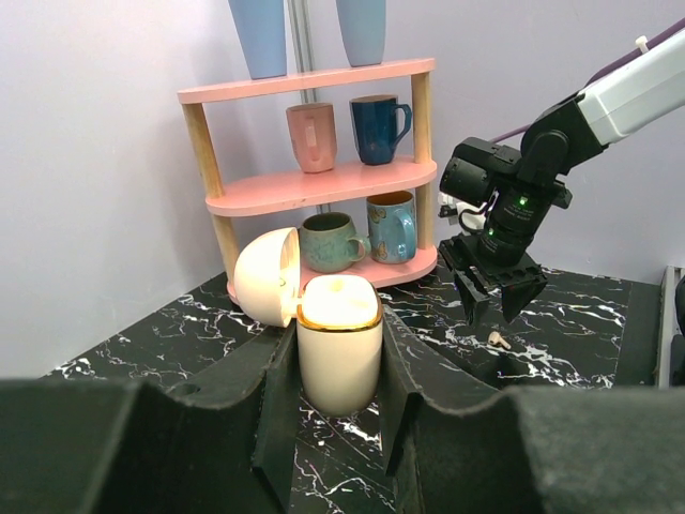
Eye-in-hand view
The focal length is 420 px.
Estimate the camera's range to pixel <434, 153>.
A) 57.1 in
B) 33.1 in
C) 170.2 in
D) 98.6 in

B

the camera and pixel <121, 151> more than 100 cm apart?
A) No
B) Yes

A

